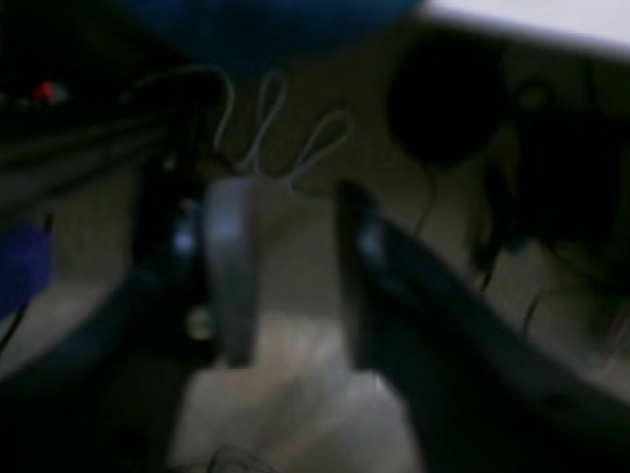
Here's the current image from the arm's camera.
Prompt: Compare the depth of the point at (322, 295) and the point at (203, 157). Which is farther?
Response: the point at (322, 295)

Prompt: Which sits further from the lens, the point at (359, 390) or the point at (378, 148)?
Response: the point at (359, 390)

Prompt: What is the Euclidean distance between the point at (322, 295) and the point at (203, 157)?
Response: 14.9 inches

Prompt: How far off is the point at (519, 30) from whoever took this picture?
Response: 5.2 inches

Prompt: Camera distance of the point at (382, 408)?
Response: 42.2 inches

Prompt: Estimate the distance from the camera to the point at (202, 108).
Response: 30.1 inches

